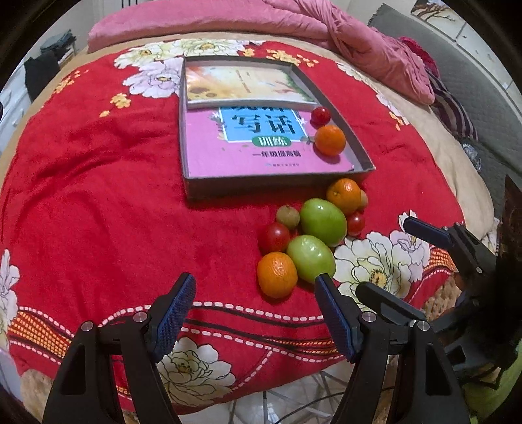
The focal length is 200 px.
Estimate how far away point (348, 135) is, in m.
0.25
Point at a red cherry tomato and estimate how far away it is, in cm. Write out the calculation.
Location: (274, 236)
Edge pixels: (257, 240), (290, 235)
Size in pixels = √((290 − 257)² + (240 − 235)²) = 33 px
Real size ≈ 3.0 cm
Depth = focal length × real size ÷ size in pixels = 200 × 3.0 ÷ 33 = 18.2 cm
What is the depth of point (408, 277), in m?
0.20
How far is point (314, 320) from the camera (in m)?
0.17
